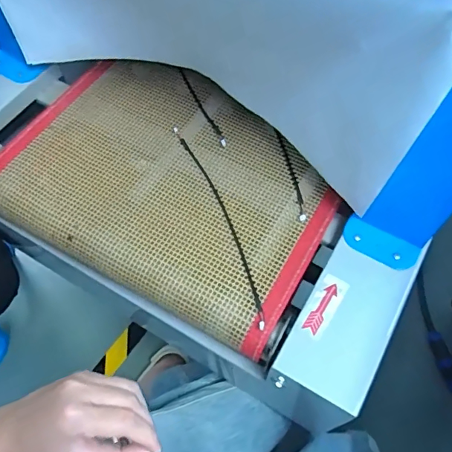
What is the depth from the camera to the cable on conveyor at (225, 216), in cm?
51.0
